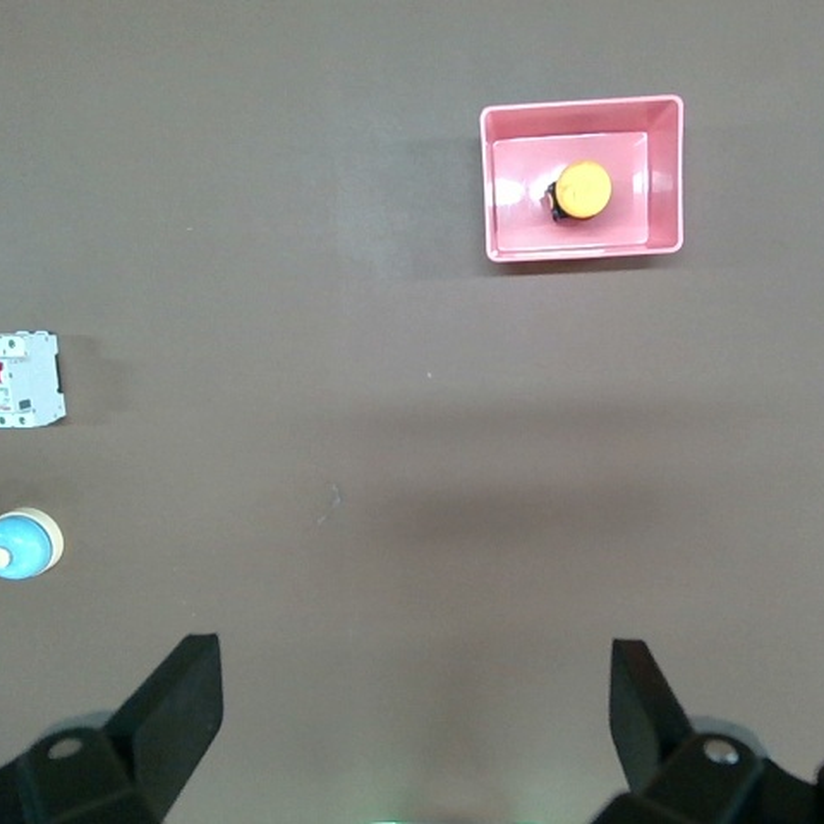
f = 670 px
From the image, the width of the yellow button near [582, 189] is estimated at 0.039 m.
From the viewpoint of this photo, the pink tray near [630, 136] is 0.533 m away.
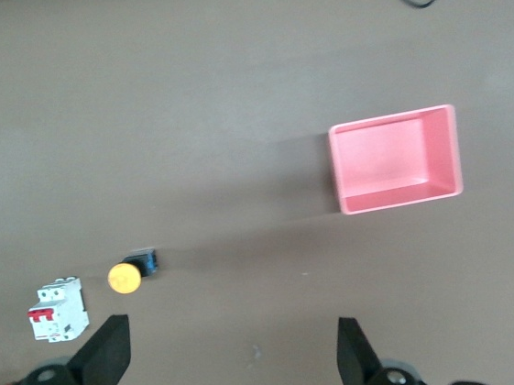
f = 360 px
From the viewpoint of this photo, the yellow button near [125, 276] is 0.439 m away.
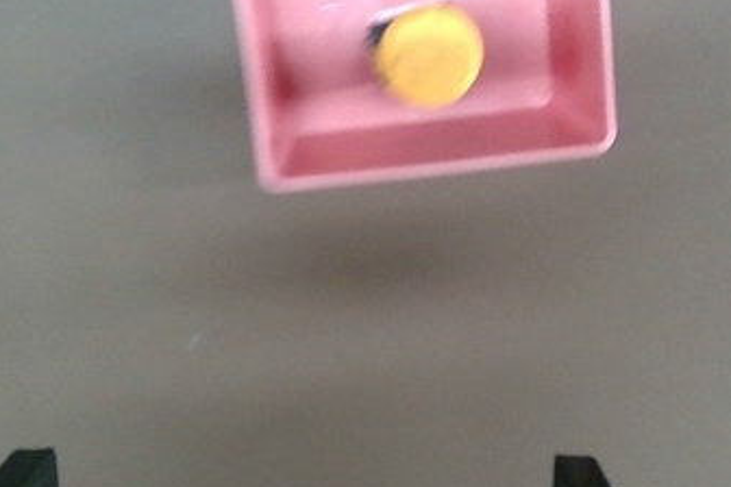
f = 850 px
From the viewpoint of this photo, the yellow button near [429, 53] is 0.320 m away.
